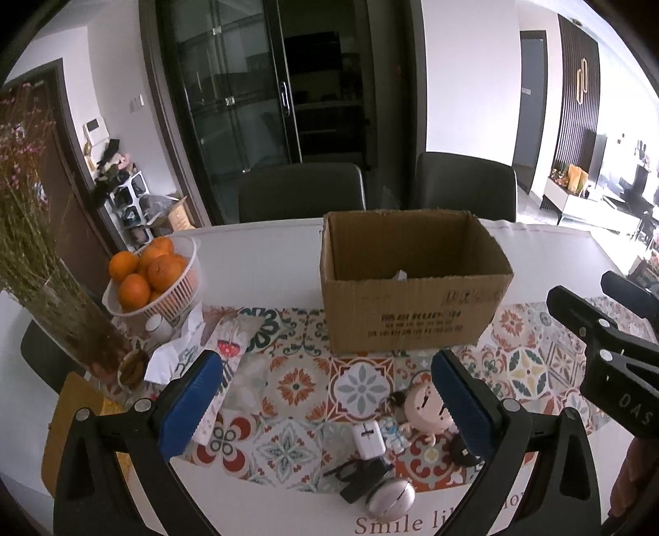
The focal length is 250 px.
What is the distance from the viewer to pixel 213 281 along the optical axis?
0.519 metres

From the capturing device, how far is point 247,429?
0.967 ft

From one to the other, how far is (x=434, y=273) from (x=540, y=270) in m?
0.306

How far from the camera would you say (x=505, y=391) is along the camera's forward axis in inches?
11.07

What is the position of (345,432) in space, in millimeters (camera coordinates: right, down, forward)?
(25, 196, 285)

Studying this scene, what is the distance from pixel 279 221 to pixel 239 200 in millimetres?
166

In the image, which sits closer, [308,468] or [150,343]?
[308,468]

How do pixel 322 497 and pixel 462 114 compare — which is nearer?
pixel 322 497

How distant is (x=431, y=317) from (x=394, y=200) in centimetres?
155.8

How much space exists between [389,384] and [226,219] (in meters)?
1.827

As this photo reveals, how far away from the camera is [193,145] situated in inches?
52.72

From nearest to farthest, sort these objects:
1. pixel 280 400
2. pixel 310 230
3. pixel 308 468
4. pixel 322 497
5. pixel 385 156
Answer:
pixel 322 497, pixel 308 468, pixel 280 400, pixel 310 230, pixel 385 156

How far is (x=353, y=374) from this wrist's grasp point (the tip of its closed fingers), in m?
0.238

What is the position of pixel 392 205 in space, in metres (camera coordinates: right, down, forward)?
(0.470, -0.536, 1.708)

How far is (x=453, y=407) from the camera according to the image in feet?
0.273

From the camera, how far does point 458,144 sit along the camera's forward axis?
1.147 m

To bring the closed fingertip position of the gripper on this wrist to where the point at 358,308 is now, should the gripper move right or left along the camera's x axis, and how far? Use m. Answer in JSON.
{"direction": "right", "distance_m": 0.036}

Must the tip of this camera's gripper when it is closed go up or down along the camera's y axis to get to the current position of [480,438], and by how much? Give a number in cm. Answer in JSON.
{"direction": "down", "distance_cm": 1.7}

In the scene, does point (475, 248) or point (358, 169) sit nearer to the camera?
point (475, 248)

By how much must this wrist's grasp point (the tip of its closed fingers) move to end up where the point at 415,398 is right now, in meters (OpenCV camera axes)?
(0.110, 0.111, 0.145)

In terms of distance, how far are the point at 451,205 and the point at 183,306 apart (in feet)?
2.657

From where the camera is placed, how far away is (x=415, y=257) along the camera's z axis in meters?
0.404

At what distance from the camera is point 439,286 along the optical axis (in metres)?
0.251

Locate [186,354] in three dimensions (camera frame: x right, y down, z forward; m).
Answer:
(-0.196, 0.104, 0.305)

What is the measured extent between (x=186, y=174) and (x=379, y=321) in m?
1.701

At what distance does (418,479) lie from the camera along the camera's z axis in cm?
22.5

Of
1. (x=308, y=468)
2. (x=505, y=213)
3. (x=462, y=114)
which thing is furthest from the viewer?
(x=462, y=114)
